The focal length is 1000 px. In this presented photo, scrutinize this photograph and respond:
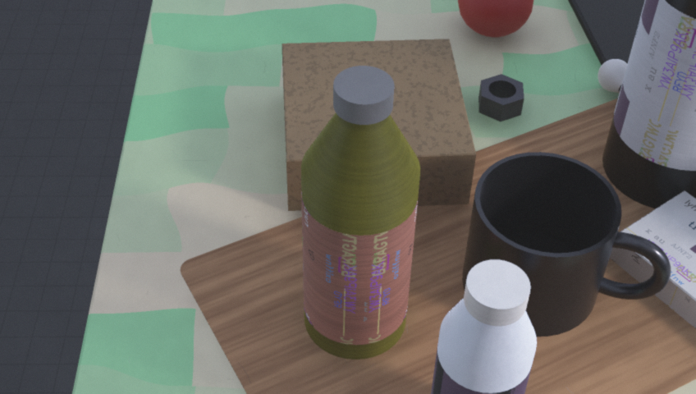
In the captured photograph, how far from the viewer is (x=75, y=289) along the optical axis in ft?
5.797

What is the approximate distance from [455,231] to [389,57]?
0.470 ft

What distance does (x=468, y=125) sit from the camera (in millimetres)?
681

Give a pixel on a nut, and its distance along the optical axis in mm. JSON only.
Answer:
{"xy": [501, 98], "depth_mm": 753}

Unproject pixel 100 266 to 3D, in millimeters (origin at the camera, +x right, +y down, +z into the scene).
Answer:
(-161, 45, 653)

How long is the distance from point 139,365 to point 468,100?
0.331m

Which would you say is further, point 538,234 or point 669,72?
point 538,234

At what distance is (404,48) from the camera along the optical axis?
74.0 centimetres

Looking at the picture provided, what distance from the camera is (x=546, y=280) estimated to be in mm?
580

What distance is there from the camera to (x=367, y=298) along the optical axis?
0.562 metres

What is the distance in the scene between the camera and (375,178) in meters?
0.506

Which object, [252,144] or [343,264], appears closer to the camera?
[343,264]

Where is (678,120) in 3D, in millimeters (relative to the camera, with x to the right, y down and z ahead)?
(211, -49, 641)

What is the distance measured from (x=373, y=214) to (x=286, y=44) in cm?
26.4

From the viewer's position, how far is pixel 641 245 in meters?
0.585

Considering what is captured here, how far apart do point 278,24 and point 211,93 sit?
0.104 metres

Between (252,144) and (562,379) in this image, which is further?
(252,144)

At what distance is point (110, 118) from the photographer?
82.07 inches
